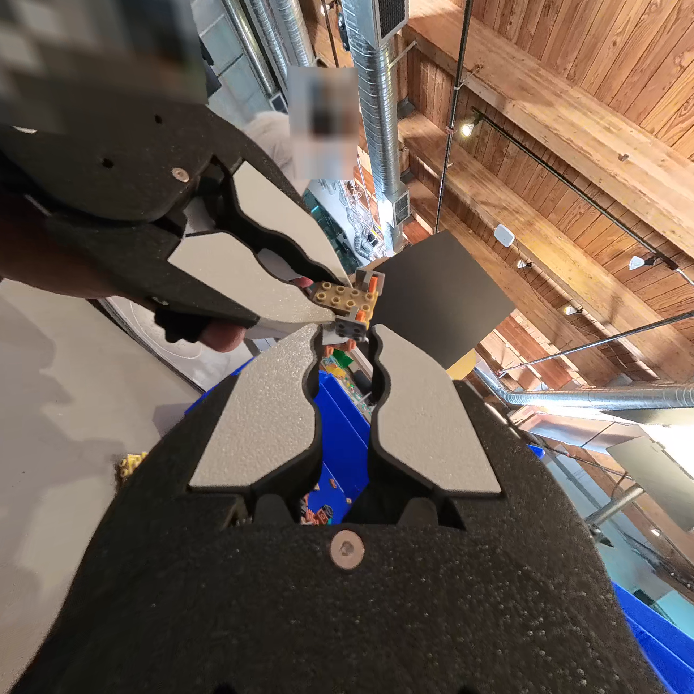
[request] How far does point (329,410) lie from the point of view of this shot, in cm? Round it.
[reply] 51 centimetres
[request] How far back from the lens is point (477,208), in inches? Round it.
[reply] 140 inches
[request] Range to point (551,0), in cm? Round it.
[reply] 199 centimetres
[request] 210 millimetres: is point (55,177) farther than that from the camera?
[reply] No
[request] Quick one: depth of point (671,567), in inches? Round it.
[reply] 190 inches
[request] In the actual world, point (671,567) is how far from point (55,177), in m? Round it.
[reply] 8.13 metres
